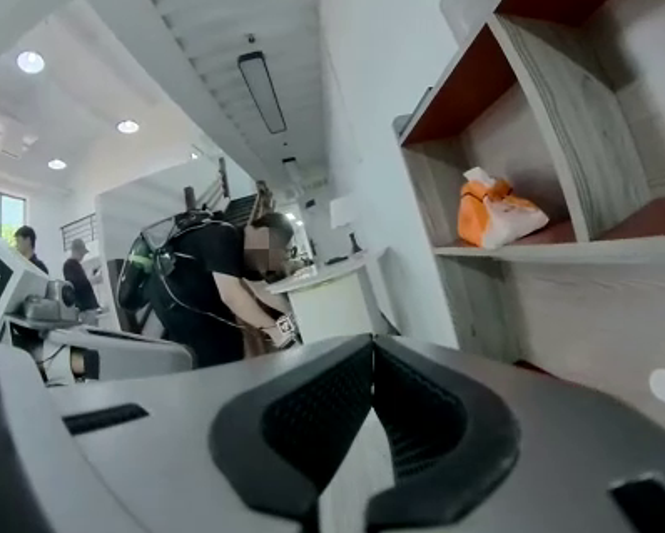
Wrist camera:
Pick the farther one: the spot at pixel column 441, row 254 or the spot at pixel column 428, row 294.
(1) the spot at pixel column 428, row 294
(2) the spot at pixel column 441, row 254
1
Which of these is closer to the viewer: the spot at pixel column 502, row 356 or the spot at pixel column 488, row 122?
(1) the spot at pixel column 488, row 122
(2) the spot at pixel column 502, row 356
1
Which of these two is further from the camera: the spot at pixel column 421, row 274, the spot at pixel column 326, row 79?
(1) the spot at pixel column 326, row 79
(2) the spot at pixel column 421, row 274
1
